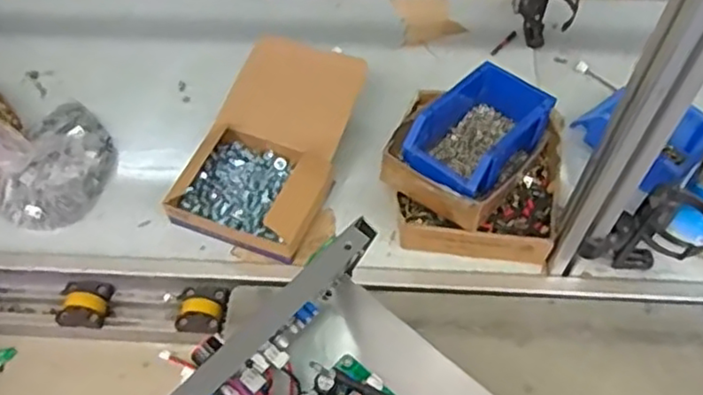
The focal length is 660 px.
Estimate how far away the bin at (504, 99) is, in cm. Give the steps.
Edge pixels: (508, 71), (442, 185)
Real size ≈ 15.3 cm
Size in the image = √((508 - 442)² + (185 - 71)²) = 132 px
Distance = focal length · real size / size in the image = 660 · 15.3 / 132 = 76.5 cm
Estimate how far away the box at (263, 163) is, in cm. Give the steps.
Edge pixels: (330, 51), (224, 242)
Real size ≈ 27.6 cm
Size in the image = √((330 - 224)² + (242 - 51)²) = 218 px
Distance = focal length · real size / size in the image = 660 · 27.6 / 218 = 83.6 cm
